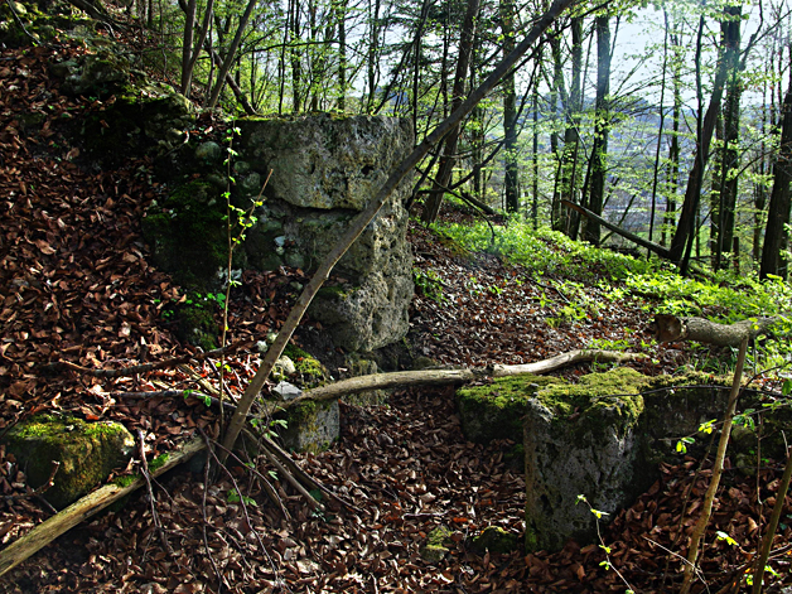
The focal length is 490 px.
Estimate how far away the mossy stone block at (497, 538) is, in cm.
372.5
